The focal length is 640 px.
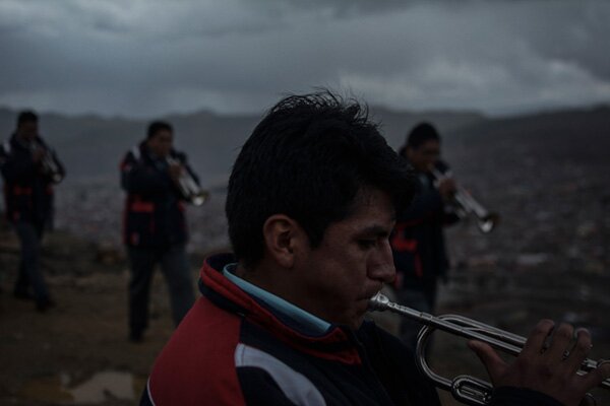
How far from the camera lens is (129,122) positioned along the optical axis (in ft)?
172

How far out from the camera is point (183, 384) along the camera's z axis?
1.19 m

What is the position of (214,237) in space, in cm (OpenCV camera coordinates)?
(-235, 88, 1655)

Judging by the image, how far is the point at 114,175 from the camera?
136ft

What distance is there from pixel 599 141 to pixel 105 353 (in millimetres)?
27260

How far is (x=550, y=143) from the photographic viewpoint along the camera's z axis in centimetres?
2909

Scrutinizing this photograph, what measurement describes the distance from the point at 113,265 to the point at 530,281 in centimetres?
640

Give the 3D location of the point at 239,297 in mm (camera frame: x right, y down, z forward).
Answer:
(-128, 186, 1252)

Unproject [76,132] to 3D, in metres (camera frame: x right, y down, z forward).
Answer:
(-17.92, -5.55, 50.28)

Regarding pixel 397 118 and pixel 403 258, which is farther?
pixel 397 118

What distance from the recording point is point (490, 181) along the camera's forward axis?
74.2ft

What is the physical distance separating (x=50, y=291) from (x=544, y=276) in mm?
7546

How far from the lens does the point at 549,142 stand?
2939 centimetres

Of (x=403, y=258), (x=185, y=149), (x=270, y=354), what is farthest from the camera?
(x=185, y=149)

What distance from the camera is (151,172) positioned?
4840mm

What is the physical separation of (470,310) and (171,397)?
24.6ft

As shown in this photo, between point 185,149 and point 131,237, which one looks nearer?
point 131,237

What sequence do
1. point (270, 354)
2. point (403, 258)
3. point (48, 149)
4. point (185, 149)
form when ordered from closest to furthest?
1. point (270, 354)
2. point (403, 258)
3. point (48, 149)
4. point (185, 149)

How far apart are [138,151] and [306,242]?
397 centimetres

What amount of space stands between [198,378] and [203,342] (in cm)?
7

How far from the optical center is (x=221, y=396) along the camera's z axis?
1135 mm

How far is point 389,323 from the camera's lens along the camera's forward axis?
7254 mm
